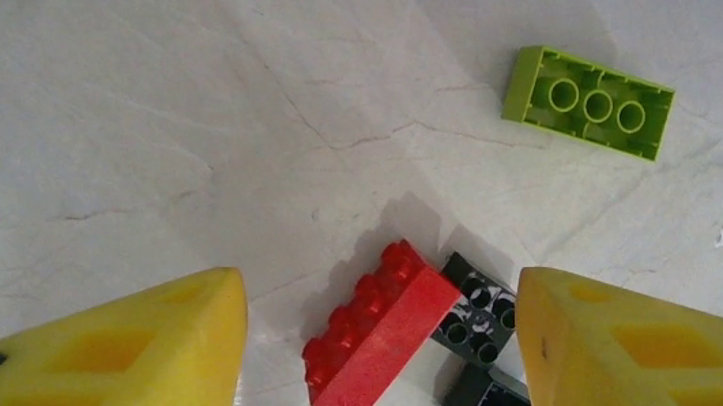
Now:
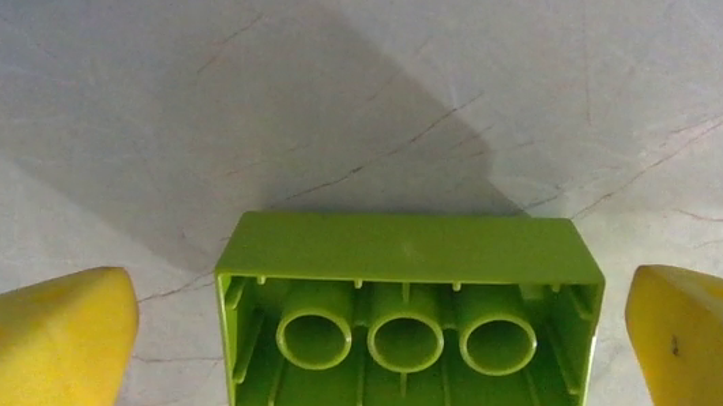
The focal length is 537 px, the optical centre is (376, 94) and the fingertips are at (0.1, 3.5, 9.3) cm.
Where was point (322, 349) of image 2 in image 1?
[565, 102]
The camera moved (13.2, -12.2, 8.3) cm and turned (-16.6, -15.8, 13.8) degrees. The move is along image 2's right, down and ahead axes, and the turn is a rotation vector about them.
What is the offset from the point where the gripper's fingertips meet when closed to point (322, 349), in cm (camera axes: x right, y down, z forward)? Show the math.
Match in image 1: (565, 102)
Lens distortion: small
With the camera's turn undone = (565, 102) rotated by (16.6, 15.8, -13.8) degrees = (746, -146)
Disparity in y = -146 - 349 = -495 px
Pixels from centre = -146 - 94 = -240 px
Depth = (focal length * move down - pixels from centre * move ahead) / disparity = (537 * (-12.2) - (-240) * 8.3) / (-495) = (-6551.4 - (-1992)) / (-495) = -4559.4 / (-495) = 9.2 cm
Right of the camera = (x - centre x) * depth / focal length = (322 - 376) * 9.2 / 537 = -0.9 cm
Down from the camera = (y - centre y) * depth / focal length = (349 - 94) * 9.2 / 537 = 4.4 cm
From the fingertips = (right, down, depth) - fingertips = (-0.9, 4.4, 9.2) - (0.1, 3.5, 9.3) = (-1.0, 0.9, -0.1) cm
Between the fingers? yes
